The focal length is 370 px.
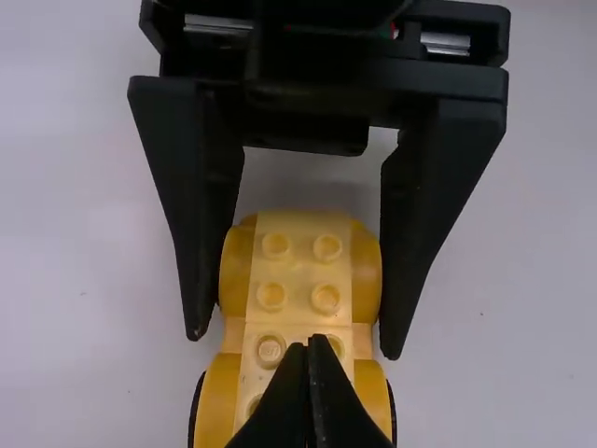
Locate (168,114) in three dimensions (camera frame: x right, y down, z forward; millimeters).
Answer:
(-35, -29, 93)

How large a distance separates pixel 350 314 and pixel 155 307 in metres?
0.08

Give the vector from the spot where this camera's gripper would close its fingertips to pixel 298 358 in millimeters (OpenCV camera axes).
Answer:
(-2, -6, -15)

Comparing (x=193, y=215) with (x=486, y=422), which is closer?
(x=193, y=215)

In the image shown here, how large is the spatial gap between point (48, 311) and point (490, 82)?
6.67 inches

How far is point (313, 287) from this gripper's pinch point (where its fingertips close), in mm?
21

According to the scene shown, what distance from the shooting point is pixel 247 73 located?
0.09 metres

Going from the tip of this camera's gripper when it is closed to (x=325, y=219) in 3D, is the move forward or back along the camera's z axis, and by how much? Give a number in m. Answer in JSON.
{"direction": "forward", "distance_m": 0.025}

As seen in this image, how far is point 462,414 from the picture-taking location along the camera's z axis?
130mm

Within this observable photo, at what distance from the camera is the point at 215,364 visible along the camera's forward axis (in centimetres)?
10.8

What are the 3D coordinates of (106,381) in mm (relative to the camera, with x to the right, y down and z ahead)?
(-72, 55, 130)

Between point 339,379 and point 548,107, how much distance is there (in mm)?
211

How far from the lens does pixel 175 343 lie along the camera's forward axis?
5.40 inches

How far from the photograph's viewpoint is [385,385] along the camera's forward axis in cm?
10.7

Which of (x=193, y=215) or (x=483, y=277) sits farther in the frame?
(x=483, y=277)

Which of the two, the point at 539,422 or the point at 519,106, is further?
the point at 519,106

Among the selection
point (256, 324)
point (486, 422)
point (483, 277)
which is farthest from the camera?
point (483, 277)

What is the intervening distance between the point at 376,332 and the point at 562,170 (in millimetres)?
132

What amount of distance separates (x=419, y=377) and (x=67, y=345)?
0.433 ft

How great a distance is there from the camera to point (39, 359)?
132 millimetres

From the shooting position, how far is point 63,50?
0.21 meters

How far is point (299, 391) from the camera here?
67mm

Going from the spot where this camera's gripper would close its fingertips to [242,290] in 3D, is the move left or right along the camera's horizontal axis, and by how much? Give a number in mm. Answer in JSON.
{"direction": "left", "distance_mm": 21}

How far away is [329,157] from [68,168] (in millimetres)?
125

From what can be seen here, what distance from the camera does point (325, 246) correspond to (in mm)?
113

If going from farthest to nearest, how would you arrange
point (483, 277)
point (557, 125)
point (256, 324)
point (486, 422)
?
point (557, 125)
point (483, 277)
point (486, 422)
point (256, 324)

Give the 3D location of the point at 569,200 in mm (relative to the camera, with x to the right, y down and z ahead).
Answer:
(128, -13, 176)
